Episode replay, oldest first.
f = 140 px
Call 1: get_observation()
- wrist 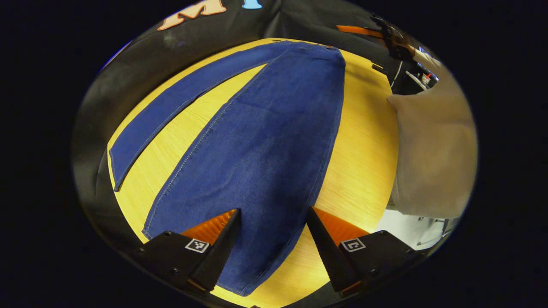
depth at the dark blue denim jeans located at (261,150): 18.1 cm
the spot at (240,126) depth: 20.1 cm
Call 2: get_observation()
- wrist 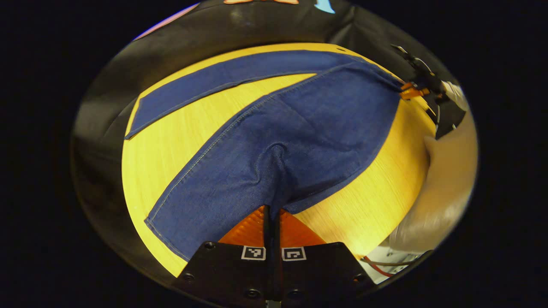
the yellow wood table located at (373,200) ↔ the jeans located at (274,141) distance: 17.0 cm
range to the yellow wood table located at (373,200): 14.6 cm
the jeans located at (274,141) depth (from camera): 18.0 cm
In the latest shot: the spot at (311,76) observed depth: 25.0 cm
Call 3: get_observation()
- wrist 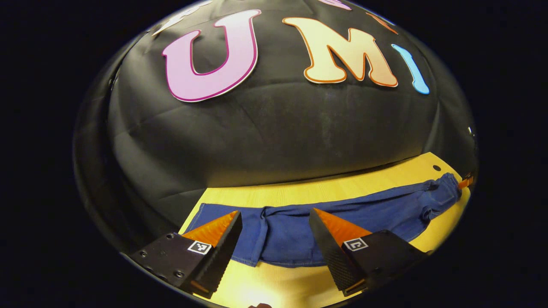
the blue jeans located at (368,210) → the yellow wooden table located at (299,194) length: 20.0 cm
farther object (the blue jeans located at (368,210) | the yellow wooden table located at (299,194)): the yellow wooden table
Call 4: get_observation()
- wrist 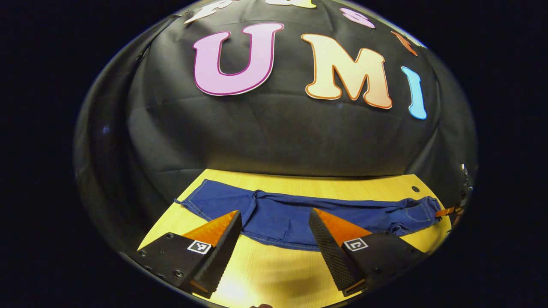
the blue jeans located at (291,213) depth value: 33.9 cm
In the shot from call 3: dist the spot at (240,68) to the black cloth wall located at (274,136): 21.2 cm
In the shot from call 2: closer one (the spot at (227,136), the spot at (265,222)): the spot at (265,222)
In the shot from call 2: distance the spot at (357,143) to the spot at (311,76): 19.8 cm
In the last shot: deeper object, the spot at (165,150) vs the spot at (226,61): the spot at (165,150)
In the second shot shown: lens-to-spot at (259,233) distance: 8.7 cm
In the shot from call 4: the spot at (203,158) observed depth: 50.9 cm
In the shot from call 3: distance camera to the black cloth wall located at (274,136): 33.8 cm
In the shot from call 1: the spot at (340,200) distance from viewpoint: 15.8 cm
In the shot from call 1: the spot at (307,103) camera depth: 22.1 cm
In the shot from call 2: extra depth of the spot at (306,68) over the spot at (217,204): 12.6 cm
